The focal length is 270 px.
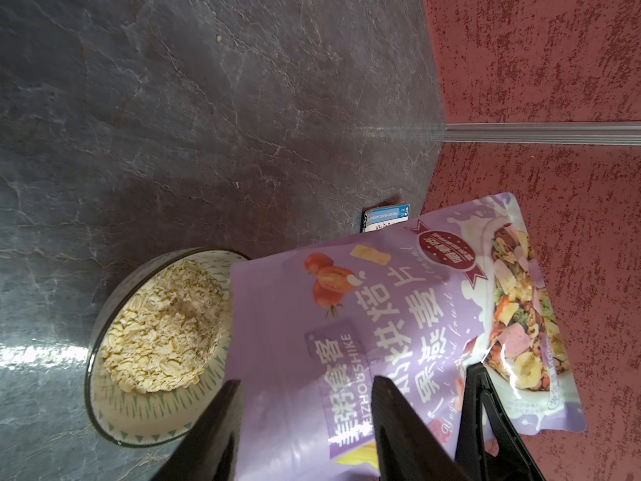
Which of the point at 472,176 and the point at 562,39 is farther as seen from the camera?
the point at 472,176

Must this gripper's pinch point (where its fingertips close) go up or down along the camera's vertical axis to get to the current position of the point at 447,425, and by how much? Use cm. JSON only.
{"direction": "down", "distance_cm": 5.5}

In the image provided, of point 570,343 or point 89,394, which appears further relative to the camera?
point 570,343

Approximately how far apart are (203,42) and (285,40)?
0.283ft

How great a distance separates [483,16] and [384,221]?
372mm

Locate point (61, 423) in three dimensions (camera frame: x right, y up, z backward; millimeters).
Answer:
(-165, -109, -164)

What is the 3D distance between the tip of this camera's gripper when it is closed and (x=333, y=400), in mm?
29

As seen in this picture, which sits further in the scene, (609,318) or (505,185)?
(505,185)

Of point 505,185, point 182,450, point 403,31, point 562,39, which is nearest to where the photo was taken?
point 182,450

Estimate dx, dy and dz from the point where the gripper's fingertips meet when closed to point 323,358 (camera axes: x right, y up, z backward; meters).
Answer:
(0.006, -0.001, -0.029)

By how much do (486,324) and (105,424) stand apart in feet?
0.716

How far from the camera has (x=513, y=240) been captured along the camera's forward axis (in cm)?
20.5

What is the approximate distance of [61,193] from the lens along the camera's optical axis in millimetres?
142

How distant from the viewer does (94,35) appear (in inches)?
5.50

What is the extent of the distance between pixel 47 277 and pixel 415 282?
20.9cm

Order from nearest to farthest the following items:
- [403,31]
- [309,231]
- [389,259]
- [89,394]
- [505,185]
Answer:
1. [89,394]
2. [389,259]
3. [309,231]
4. [403,31]
5. [505,185]

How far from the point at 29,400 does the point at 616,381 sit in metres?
0.811

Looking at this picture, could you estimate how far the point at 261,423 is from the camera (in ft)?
0.352

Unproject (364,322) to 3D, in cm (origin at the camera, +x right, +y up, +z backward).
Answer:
(2.2, -3.9, -13.9)

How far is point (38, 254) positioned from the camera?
0.140m

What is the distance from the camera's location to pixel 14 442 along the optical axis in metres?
0.148

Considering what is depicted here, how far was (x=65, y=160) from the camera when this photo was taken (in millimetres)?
141

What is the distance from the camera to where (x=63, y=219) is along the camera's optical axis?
5.72 inches

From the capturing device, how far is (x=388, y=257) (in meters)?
0.170

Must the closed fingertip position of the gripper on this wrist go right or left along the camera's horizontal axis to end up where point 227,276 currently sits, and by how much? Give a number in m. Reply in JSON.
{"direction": "left", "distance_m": 0.063}

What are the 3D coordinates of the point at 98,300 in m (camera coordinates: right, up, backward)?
(-0.143, -0.036, -0.167)

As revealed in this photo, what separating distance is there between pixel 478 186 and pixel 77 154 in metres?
0.796
